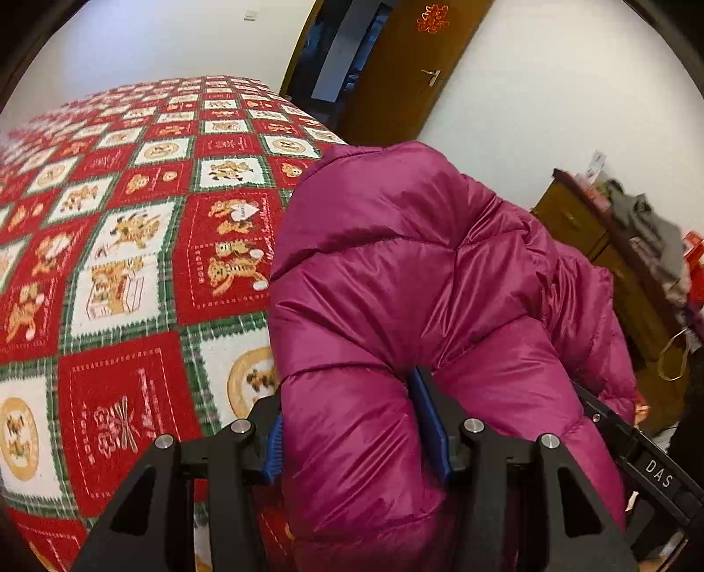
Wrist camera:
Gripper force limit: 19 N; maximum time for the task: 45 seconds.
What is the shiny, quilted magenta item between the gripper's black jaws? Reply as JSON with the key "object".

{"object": "puffer jacket"}

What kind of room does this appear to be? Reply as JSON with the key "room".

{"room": "bedroom"}

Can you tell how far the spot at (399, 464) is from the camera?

Approx. 7.2 centimeters

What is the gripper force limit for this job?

19 N

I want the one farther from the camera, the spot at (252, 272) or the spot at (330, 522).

The spot at (252, 272)

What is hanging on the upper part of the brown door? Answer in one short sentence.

A red decoration is on the upper part of the brown door.

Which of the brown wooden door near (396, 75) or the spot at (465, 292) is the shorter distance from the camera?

The spot at (465, 292)

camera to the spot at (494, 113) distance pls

Approx. 124.9 centimeters

